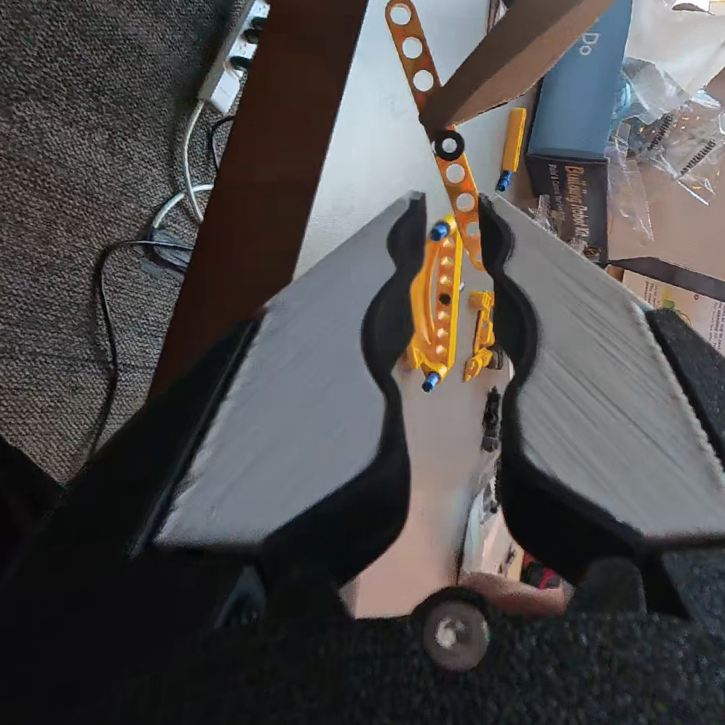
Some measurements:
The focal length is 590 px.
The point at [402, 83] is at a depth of 185 millimeters.
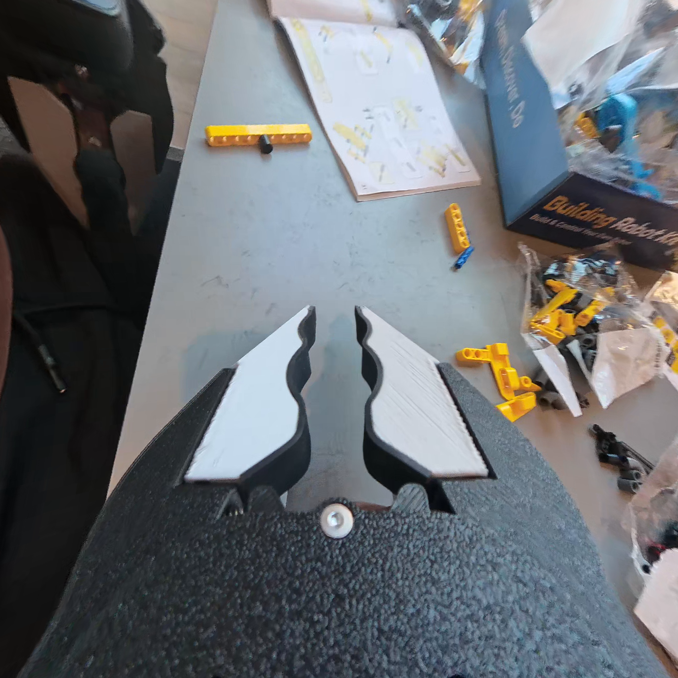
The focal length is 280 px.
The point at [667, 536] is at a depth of 190 millimeters.
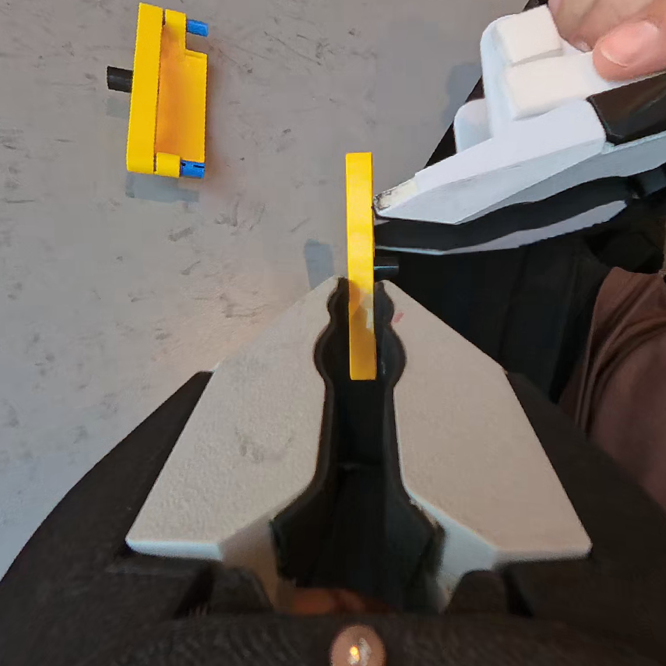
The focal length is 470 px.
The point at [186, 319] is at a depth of 161 millimeters.
